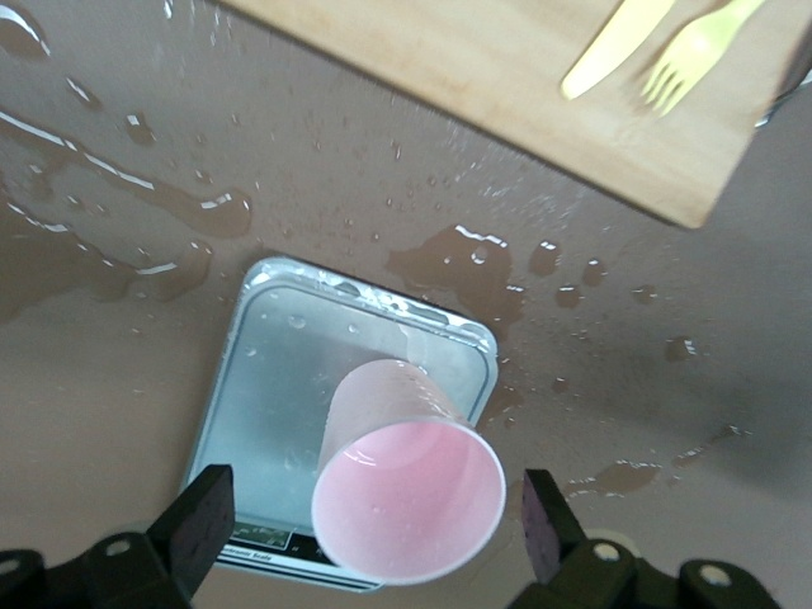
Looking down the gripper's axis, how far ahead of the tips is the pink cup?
roughly 76 mm
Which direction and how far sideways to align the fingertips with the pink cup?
right by 10 mm
